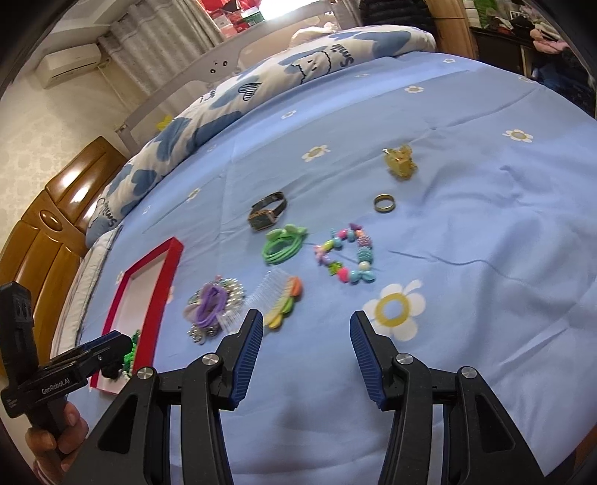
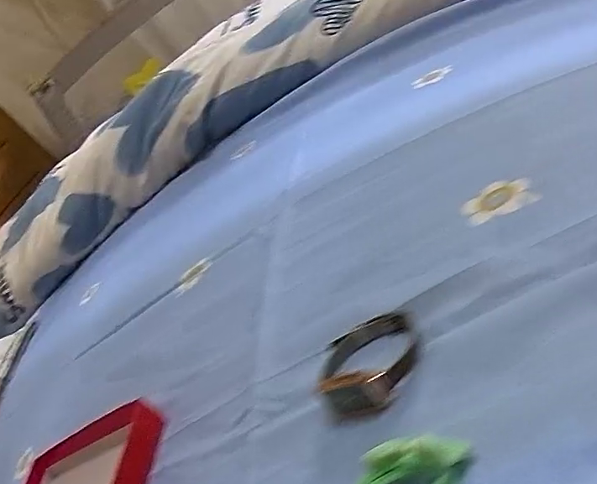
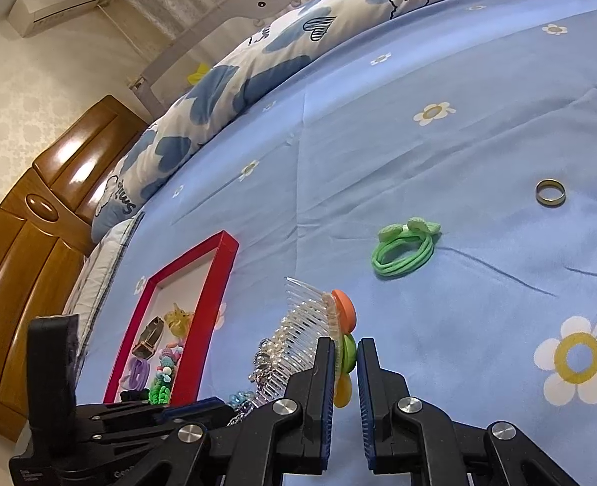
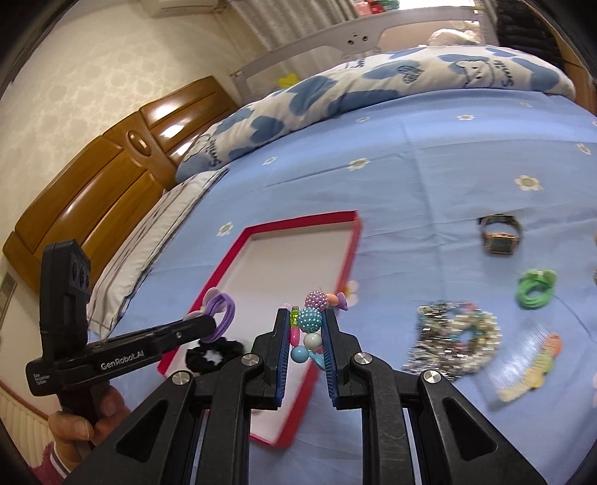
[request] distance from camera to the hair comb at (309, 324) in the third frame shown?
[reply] ~14.9 centimetres
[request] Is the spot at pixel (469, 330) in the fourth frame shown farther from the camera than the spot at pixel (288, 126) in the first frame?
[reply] nope
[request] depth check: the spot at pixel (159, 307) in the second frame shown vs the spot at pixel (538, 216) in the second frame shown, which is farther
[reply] the spot at pixel (159, 307) in the second frame shown
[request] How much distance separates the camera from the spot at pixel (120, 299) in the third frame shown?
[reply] ~63.7 centimetres
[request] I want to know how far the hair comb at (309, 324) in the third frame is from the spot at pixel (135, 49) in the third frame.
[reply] ~277.0 centimetres
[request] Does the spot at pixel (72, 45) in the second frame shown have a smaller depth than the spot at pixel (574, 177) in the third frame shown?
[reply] nope
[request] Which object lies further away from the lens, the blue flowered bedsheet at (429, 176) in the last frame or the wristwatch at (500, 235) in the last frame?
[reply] the blue flowered bedsheet
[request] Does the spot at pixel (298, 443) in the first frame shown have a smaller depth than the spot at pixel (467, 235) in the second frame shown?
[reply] yep
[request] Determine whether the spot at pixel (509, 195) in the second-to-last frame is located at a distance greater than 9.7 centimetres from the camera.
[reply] yep
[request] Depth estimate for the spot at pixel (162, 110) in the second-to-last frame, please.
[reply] ~169.6 centimetres
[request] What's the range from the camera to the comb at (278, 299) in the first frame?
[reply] ~21.5 centimetres
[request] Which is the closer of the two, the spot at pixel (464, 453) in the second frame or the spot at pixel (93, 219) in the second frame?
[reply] the spot at pixel (464, 453) in the second frame
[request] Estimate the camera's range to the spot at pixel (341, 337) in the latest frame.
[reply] ~9.4 centimetres
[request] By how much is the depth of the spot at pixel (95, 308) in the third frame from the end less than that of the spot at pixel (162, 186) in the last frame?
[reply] 27.6 centimetres
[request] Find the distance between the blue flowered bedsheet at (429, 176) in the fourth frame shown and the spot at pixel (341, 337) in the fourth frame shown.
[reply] ~33.9 centimetres
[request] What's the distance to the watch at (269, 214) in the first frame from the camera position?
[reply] ~29.5 centimetres
